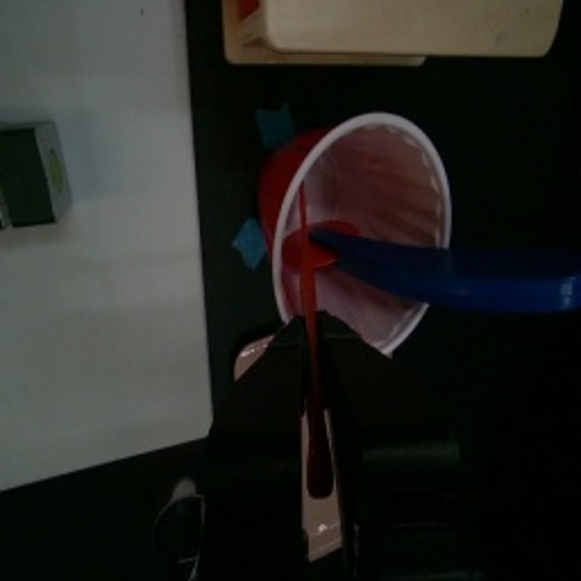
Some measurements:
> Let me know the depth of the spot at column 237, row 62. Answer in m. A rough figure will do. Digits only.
0.23
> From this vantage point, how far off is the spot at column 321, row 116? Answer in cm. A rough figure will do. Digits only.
26
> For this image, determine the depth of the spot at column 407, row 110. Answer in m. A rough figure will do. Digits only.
0.28
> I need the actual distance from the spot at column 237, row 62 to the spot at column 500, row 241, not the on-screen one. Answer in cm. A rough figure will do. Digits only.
29
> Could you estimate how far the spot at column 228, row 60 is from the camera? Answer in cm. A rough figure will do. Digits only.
23
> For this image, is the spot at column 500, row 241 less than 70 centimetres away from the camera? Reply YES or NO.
YES
